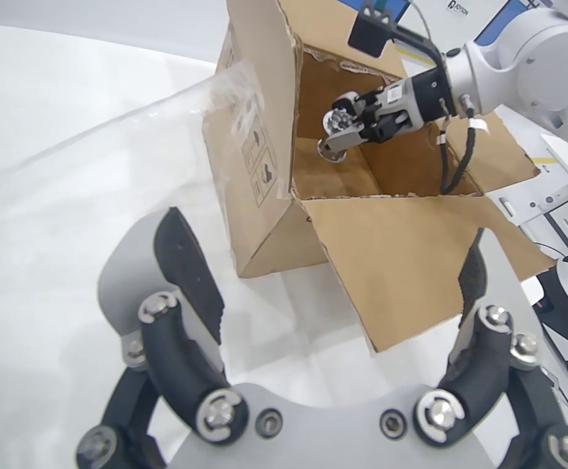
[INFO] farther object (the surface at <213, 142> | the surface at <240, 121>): The surface at <213, 142>
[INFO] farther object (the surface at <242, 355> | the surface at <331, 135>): The surface at <331, 135>
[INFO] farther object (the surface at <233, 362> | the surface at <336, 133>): The surface at <336, 133>
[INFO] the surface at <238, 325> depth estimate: 0.33 meters
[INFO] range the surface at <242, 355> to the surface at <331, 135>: 0.27 meters
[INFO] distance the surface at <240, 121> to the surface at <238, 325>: 0.21 meters
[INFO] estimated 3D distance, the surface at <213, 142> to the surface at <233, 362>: 0.26 meters
